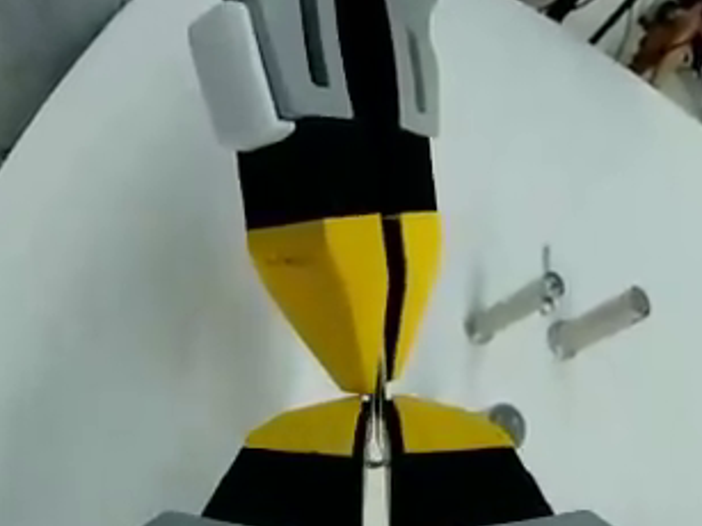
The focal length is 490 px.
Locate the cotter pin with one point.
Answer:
(376, 428)

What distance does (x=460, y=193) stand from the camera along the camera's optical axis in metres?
0.30

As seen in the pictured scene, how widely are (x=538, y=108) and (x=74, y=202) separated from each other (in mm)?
367

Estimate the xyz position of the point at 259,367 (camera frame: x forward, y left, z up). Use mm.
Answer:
(208, 40, -46)

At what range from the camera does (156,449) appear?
0.17 m

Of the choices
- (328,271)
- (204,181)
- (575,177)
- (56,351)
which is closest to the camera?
(328,271)

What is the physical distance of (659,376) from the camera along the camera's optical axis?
0.995 ft

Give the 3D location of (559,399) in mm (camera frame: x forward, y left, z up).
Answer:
(260, -121, -84)

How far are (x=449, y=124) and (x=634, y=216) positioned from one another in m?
0.20

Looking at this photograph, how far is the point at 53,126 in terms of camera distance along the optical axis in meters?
0.21

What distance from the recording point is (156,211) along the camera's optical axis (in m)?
0.22

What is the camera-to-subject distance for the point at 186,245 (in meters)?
0.22

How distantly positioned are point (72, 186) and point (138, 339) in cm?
8.2

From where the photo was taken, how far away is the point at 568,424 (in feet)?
0.84

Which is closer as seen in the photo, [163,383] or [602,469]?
[163,383]

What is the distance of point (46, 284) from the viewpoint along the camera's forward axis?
0.18 m

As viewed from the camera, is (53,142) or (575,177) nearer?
(53,142)

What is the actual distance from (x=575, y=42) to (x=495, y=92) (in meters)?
0.23
